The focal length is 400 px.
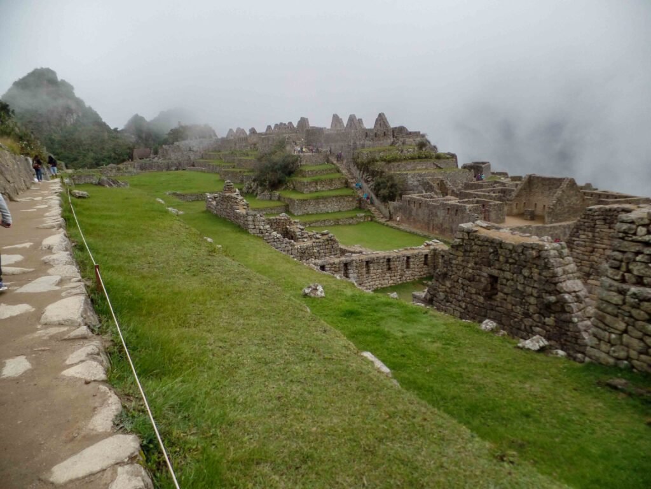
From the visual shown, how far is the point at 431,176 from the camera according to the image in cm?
3350

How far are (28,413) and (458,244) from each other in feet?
24.6

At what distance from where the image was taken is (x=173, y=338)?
15.1 ft

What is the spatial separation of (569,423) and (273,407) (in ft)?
10.7

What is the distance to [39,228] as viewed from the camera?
8016 millimetres

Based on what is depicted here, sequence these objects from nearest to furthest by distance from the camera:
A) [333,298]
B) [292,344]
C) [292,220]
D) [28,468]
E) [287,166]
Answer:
[28,468] → [292,344] → [333,298] → [292,220] → [287,166]

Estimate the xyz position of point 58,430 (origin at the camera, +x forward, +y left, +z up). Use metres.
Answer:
(2.52, 1.66, -1.16)

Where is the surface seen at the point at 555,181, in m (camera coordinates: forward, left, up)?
(26.12, -14.88, 4.08)

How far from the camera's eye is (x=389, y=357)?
236 inches

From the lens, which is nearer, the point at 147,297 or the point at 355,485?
the point at 355,485

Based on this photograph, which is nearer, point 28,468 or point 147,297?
point 28,468

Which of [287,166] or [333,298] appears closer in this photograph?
[333,298]

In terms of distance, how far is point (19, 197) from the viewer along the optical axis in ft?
43.0

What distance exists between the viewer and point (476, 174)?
1811 inches

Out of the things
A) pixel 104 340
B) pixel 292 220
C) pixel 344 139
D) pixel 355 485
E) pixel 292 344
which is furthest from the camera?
pixel 344 139

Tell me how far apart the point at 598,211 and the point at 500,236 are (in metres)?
3.04

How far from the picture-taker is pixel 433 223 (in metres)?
25.3

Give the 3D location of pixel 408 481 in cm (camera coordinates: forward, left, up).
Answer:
(301, -62, -176)

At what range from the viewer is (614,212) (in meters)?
8.54

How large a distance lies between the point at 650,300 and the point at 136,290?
6.66 metres

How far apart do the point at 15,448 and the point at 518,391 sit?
198 inches

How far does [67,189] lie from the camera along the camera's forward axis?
1642 centimetres

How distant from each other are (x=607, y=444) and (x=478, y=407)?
126cm
